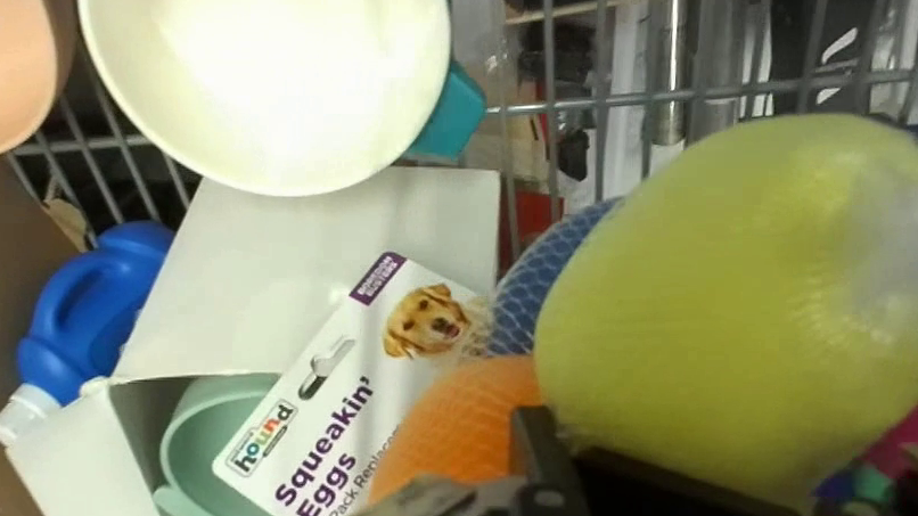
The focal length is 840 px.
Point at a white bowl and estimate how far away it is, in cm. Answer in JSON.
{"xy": [275, 66], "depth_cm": 32.0}
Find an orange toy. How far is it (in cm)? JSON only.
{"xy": [442, 442], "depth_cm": 16.3}
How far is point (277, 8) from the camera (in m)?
0.307
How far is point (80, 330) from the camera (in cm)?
38.1
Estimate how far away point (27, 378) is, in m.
0.376
